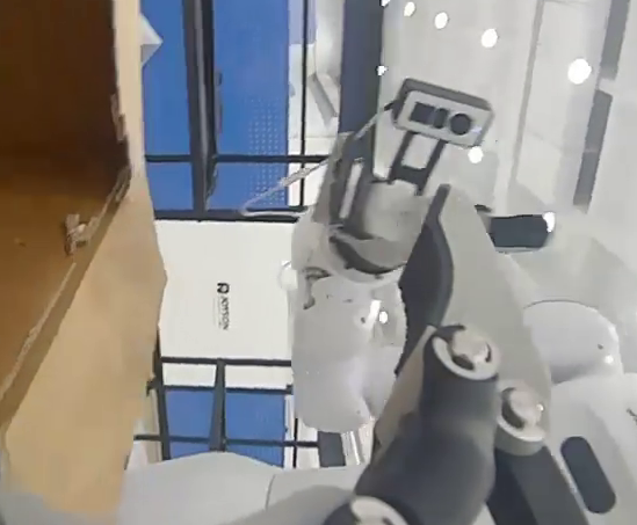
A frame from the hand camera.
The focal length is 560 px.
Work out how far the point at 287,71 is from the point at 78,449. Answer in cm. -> 298.0 cm
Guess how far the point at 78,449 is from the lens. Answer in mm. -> 244 mm
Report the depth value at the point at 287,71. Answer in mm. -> 3003 mm
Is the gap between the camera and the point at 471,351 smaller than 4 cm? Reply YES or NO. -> NO
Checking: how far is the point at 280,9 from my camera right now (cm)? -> 282.4 cm
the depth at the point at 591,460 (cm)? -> 51.0 cm
